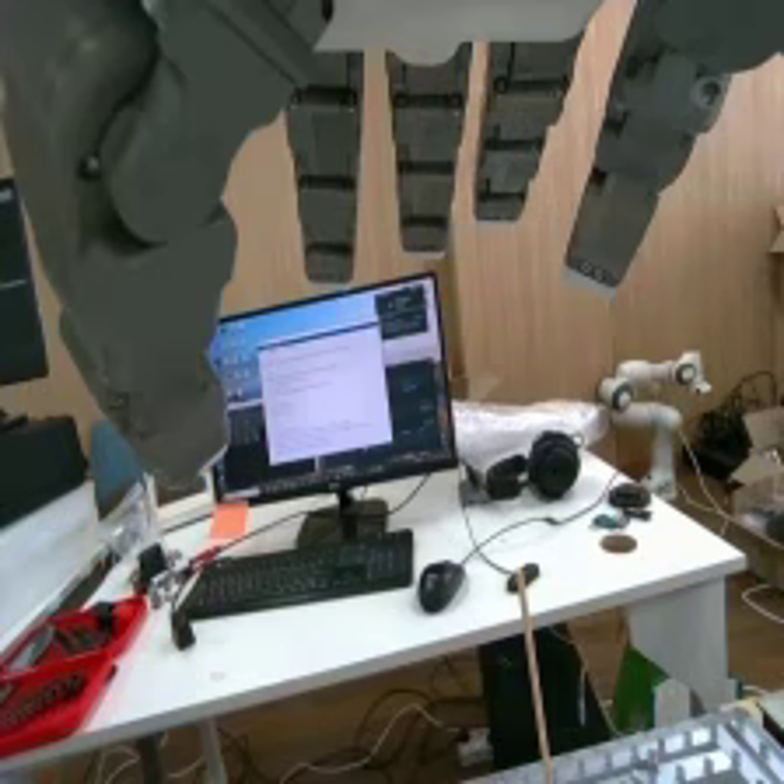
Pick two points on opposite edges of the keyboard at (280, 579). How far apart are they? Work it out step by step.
Real span ≈ 43.8 cm
Edges: (188, 595), (412, 557)
Apparent span = √((412 - 188)² + (595 - 557)²) = 227 px
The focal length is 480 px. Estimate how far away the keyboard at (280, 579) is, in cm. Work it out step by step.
Distance = focal length × real span / apparent span = 480 × 43.8 / 227 = 92.6 cm
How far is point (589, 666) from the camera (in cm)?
175.6
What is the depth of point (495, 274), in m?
2.576
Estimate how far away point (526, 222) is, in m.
2.565
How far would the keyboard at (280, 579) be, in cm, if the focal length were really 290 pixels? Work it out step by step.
Distance = focal length × real span / apparent span = 290 × 43.8 / 227 = 56.0 cm
